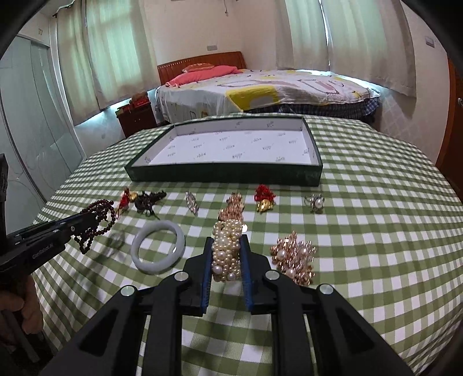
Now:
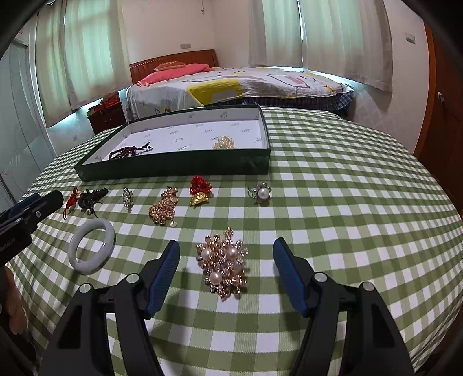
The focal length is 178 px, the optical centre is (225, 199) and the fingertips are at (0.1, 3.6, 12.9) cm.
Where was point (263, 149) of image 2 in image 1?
[317, 166]
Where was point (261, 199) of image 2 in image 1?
[316, 208]
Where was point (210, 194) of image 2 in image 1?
[273, 202]
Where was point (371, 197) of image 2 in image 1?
[399, 208]
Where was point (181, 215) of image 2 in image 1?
[249, 220]
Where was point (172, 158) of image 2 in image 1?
[235, 166]
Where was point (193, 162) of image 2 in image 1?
[254, 172]
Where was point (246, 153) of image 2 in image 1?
[303, 168]
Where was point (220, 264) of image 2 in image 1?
[294, 262]
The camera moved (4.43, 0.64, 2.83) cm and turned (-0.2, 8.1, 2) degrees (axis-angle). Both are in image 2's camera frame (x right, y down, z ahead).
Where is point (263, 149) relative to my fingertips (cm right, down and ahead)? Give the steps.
Same point in image 1: (317, 166)
Lens distortion: too large to triangulate
Depth ≈ 18.8 cm
Right of the camera ≈ 4.3 cm
Down from the camera ≈ -5.5 cm
Offset = (right, down, depth) − fingertips = (4.3, -5.5, 18.8) − (0.1, 3.6, 12.9) = (4.2, -9.1, 5.9) cm
Between the fingers? no
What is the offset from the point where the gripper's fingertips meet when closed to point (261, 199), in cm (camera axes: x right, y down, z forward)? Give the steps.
Same point in image 1: (316, 208)
Lens distortion: too large to triangulate
Depth ≈ 17.3 cm
Right of the camera = (x − centre x) × depth ÷ focal length = (261 − 225) × 17.3 ÷ 178 = 3.5 cm
Down from the camera = (y − centre y) × depth ÷ focal length = (199 − 199) × 17.3 ÷ 178 = 0.0 cm
Offset = (right, down, depth) − fingertips = (3.5, 0.0, 17.3) − (0.1, 3.6, 12.9) = (3.4, -3.6, 4.4) cm
Between the fingers? no
